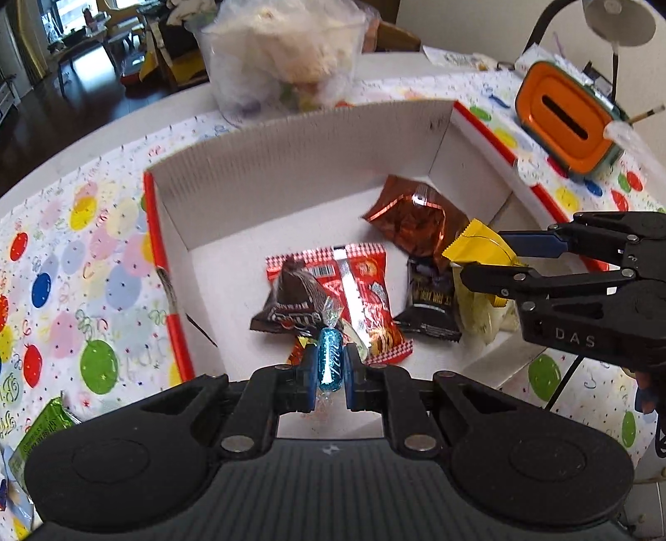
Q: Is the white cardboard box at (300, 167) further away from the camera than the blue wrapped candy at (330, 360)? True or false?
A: true
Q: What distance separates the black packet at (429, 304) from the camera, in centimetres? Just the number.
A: 23.2
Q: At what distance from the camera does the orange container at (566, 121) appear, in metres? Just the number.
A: 0.338
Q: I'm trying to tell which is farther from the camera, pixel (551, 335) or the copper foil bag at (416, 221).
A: copper foil bag at (416, 221)
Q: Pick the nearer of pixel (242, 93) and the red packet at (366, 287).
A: red packet at (366, 287)
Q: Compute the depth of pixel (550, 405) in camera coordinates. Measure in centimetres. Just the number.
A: 22.8
